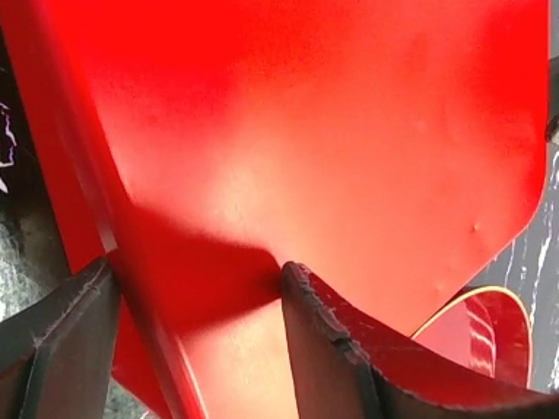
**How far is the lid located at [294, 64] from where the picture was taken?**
0.141 metres

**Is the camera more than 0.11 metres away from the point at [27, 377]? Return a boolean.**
False

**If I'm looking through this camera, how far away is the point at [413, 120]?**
0.178 metres

